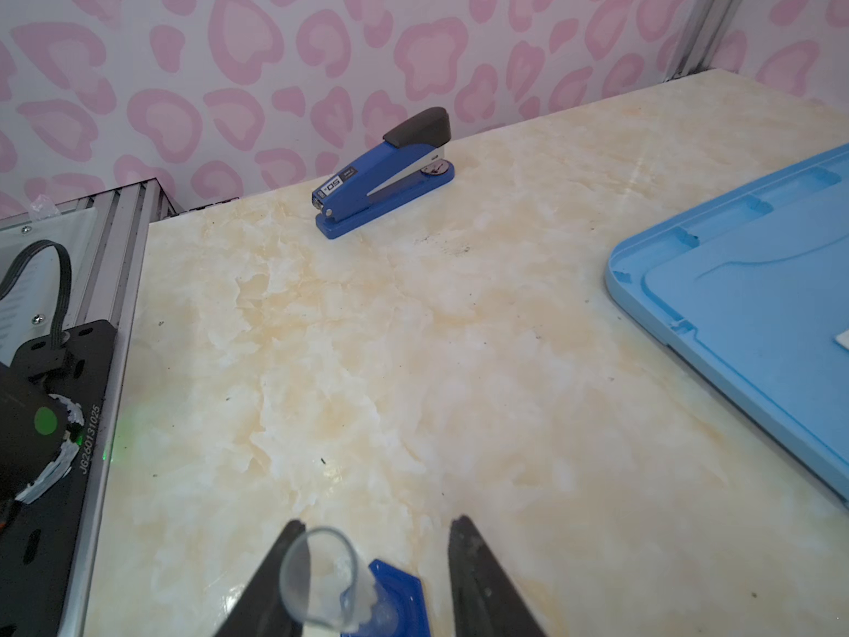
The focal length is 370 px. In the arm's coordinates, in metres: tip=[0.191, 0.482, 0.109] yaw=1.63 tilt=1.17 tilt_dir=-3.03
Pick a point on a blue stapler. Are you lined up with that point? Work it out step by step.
Blue stapler: at (381, 176)
Where the gripper would land if lowered straight down: (395, 592)
Gap right in the image: about 0.003 m
Gap up in the image: about 0.290 m
Image right, in the arm's axes = (cos(yaw), sin(yaw)) = (cos(1.63), sin(1.63)) = (-0.059, 0.998)
Image up, in the arm's axes = (-sin(yaw), cos(yaw)) = (-0.998, -0.059)
Move = gap right * image right + gap up * image up = 0.003 * (-0.059, 0.998) + 0.290 * (-0.998, -0.059) = (-0.290, -0.014) m
New position = tip + move = (0.191, 0.482) + (-0.290, -0.014) = (-0.099, 0.468) m
Length of the move = sqrt((-0.290)^2 + (-0.014)^2) = 0.290 m
Lined up (within 0.02 m)? 0.290 >= 0.02, so no
